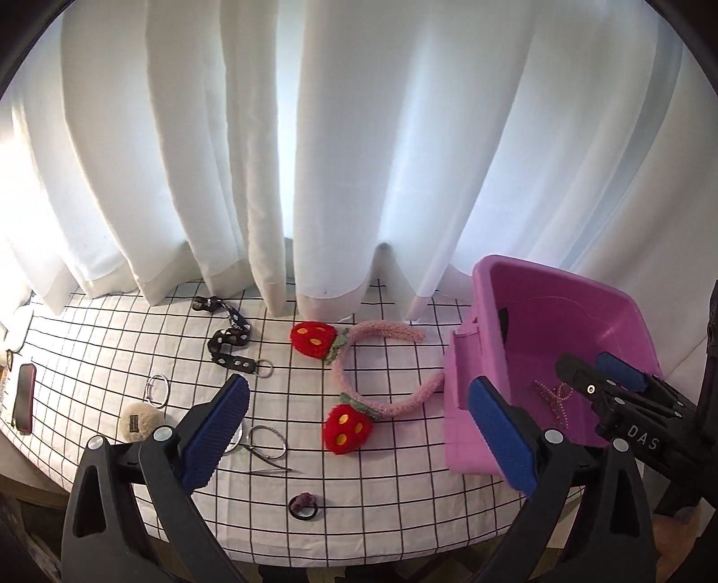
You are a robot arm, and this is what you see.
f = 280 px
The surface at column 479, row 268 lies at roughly 26.7 centimeters from the camera.
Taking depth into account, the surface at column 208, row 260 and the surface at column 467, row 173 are 34.0 centimeters apart.
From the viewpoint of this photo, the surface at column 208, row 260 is 34.3 centimeters away.
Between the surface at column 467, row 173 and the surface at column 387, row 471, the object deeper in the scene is the surface at column 387, row 471.
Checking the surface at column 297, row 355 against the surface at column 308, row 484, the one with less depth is the surface at column 308, row 484.
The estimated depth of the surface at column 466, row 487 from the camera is 28.8 centimeters.
